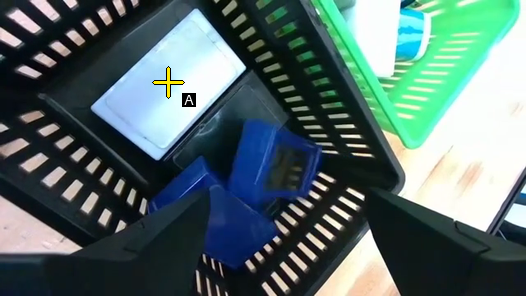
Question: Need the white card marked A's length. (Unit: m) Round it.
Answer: 0.06

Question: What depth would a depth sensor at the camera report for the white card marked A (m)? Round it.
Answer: 0.12

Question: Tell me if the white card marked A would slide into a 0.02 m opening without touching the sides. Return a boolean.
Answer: False

